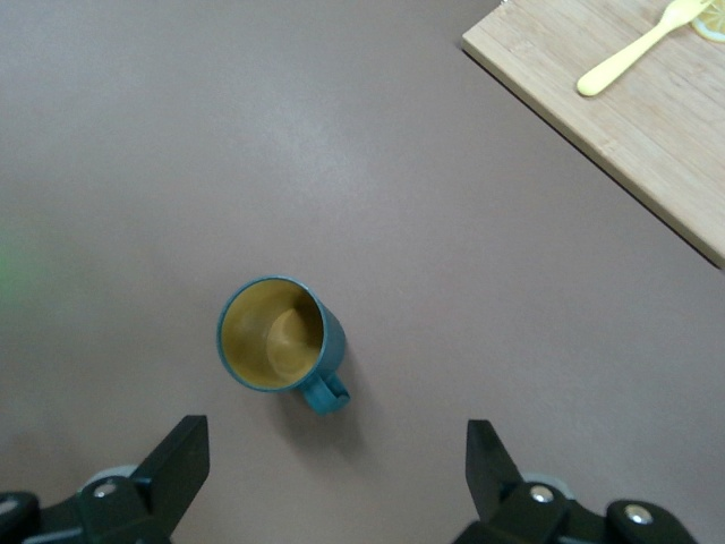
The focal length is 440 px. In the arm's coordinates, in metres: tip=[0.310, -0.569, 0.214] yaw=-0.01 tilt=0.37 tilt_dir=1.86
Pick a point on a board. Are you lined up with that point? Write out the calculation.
Board: pixel (634, 125)
Spot straight below the gripper: (385, 417)
Gap right in the picture: about 0.238 m
Gap up in the picture: about 0.254 m
Picture right, in the arm's axes = (cos(yaw), sin(yaw)) = (cos(-0.01), sin(-0.01)) = (1.000, -0.010)
Picture up, in the arm's axes = (-sin(yaw), cos(yaw)) = (0.010, 1.000)
Move = gap right * picture right + gap up * picture up = 0.238 * (1.000, -0.010) + 0.254 * (0.010, 1.000) = (0.241, 0.252) m
Goal = tip + move = (0.310, -0.569) + (0.241, 0.252) = (0.551, -0.317) m
Distance to move = sqrt(0.241^2 + 0.252^2) = 0.349 m
Lined up (within 0.02 m)? 0.349 >= 0.02, so no
